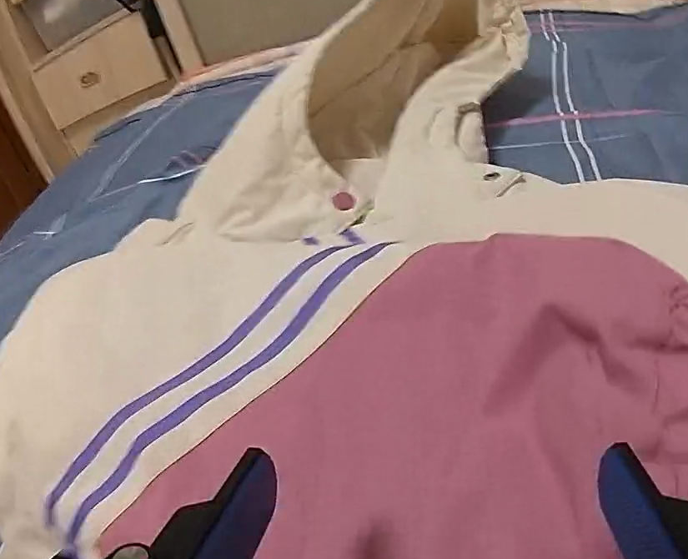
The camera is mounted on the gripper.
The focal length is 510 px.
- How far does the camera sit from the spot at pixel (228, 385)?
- Measured from the camera, the spot at pixel (228, 385) is 21.0 cm away.
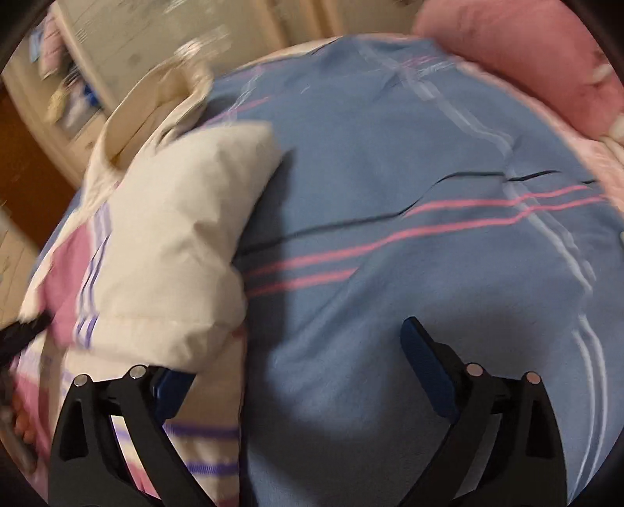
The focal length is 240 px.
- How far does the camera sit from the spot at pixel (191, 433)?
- Measured from the camera, the spot at pixel (191, 433) is 7.7 cm away.
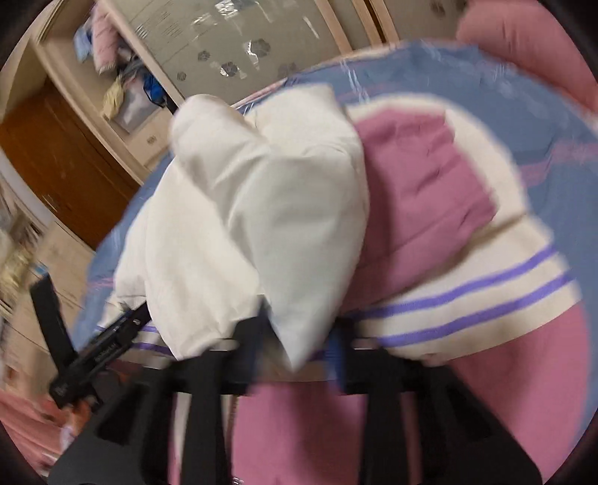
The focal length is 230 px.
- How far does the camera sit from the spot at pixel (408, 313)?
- Measured from the camera, the spot at pixel (408, 313) is 10.7 cm away.
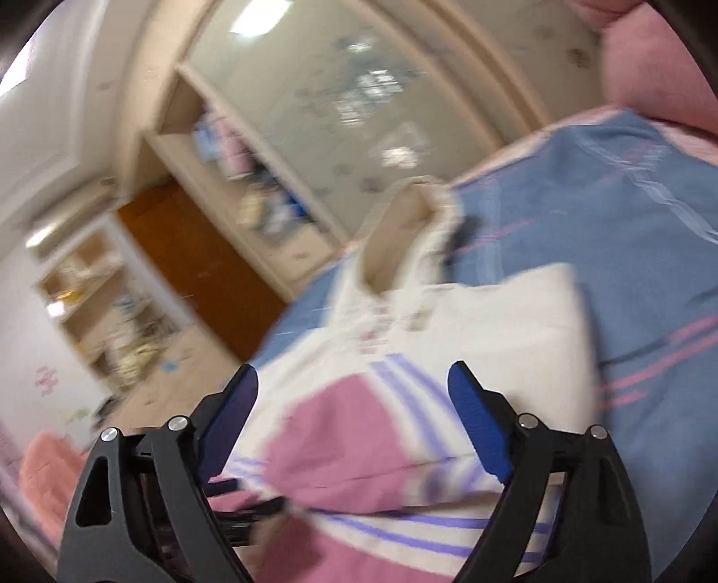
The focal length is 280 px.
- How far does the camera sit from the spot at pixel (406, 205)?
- Measured from the camera, the spot at pixel (406, 205) is 47.6 cm away.
